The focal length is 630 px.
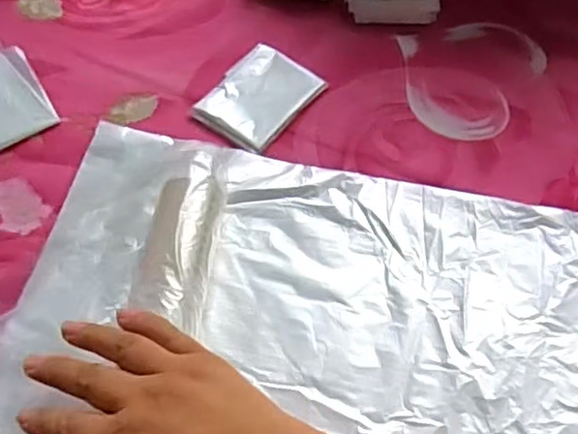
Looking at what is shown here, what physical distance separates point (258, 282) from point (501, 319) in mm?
151

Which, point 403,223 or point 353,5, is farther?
point 353,5

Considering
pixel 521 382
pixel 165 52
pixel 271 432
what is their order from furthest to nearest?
pixel 165 52 > pixel 521 382 > pixel 271 432

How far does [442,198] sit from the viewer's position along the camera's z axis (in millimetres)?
422

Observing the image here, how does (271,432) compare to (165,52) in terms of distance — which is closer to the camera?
(271,432)

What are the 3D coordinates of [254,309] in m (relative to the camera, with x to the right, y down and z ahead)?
(-0.021, 0.056, 0.389)

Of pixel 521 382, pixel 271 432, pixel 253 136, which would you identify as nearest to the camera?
pixel 271 432

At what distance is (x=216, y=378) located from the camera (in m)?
0.31

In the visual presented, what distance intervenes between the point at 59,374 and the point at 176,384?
0.210ft

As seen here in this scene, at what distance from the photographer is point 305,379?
0.37m

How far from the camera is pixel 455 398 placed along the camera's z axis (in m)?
0.36

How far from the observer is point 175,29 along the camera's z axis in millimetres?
513

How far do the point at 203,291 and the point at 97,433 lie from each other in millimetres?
97

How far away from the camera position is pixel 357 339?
14.90 inches

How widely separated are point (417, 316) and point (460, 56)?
0.22m

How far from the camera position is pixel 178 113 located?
46.7cm

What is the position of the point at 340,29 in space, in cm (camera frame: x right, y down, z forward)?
(4.2, -15.2, 50.6)

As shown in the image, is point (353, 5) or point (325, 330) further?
point (353, 5)

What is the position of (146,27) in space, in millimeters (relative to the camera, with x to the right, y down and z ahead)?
(-115, -154, 514)

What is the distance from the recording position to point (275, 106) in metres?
0.46

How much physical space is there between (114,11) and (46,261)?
230 millimetres

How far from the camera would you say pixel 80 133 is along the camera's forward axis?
0.46m

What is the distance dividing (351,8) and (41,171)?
10.59 inches
